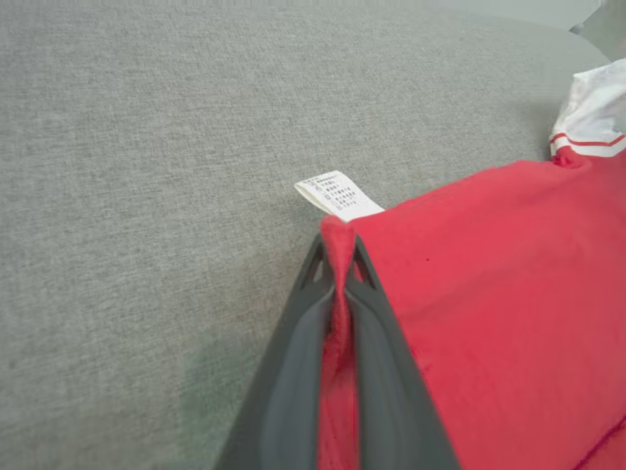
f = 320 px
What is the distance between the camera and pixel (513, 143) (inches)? approximately 9.2 in
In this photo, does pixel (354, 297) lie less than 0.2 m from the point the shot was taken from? yes
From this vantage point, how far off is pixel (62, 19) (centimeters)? approximately 16.3 cm
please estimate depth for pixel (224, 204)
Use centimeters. approximately 14.5 cm
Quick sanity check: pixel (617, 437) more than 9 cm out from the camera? yes
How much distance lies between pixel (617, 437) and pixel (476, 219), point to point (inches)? approximately 5.9 in
